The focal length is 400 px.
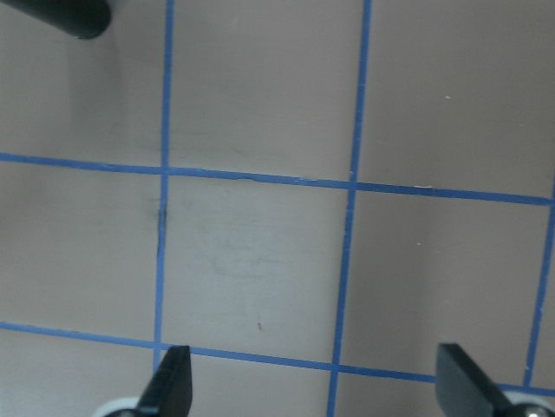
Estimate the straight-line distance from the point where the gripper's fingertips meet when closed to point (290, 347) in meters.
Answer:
0.385

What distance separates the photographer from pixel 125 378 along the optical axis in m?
0.554

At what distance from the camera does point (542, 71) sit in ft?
1.509

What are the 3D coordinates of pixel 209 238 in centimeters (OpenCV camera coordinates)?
(-9.3, 4.0, 52.1)

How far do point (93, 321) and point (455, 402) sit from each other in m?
0.533

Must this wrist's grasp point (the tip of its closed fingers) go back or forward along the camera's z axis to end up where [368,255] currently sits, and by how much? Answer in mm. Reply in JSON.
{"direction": "forward", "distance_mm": 342}

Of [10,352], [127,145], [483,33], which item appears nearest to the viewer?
[483,33]

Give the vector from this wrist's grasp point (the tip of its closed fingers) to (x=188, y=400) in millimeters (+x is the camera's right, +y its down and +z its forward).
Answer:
(-45, 10, -17)

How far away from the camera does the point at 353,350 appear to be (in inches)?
20.35

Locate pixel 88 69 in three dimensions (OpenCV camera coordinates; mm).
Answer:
(-247, -177, 514)

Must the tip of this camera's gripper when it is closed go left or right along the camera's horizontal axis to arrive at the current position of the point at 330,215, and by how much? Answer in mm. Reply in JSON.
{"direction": "right", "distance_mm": 50}

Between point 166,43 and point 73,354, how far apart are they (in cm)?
43.9

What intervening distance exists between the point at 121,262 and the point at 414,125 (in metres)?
0.414

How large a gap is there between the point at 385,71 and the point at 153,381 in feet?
1.467

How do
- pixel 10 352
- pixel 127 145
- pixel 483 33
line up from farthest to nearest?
1. pixel 10 352
2. pixel 127 145
3. pixel 483 33

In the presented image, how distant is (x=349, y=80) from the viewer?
0.483 meters

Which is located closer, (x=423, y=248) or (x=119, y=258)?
(x=423, y=248)

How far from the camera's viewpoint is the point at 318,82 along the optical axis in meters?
0.487

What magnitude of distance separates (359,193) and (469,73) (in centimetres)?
18.8

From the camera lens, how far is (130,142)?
51.8cm

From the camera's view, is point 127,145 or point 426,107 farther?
point 127,145

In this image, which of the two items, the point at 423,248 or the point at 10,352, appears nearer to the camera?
the point at 423,248

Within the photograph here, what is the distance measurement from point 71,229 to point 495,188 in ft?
1.784

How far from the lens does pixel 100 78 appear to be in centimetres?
51.3

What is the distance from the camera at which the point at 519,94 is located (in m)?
0.465

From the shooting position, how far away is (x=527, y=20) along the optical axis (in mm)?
456

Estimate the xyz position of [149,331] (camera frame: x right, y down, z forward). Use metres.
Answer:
(-0.178, 0.167, 0.543)
